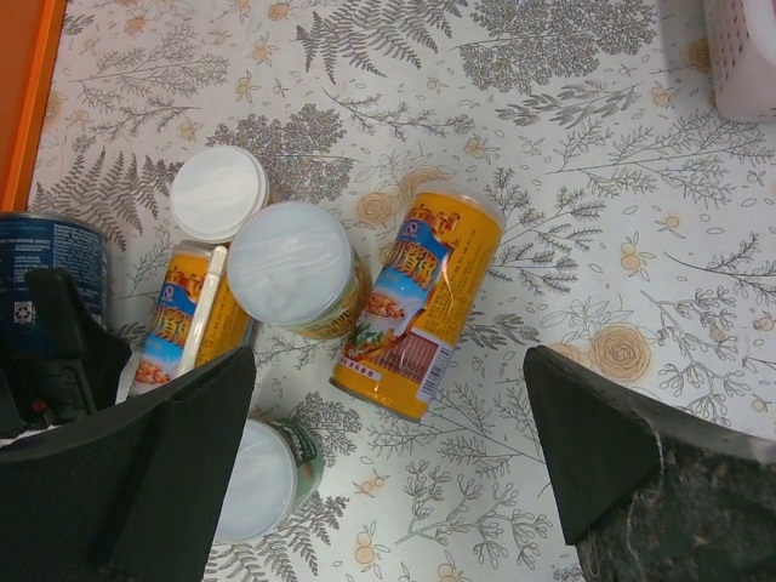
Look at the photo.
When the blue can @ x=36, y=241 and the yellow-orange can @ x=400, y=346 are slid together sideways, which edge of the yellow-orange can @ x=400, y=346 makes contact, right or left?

left

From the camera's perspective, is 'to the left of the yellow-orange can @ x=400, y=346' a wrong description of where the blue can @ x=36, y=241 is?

no

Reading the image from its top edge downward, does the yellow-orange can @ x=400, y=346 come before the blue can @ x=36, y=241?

no

